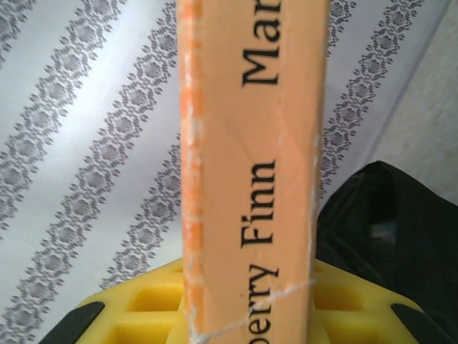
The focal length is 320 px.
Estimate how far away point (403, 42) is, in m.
0.690
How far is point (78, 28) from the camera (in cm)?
57.9
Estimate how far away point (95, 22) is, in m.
0.583
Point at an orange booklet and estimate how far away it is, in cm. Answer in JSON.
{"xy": [252, 17], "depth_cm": 4.6}
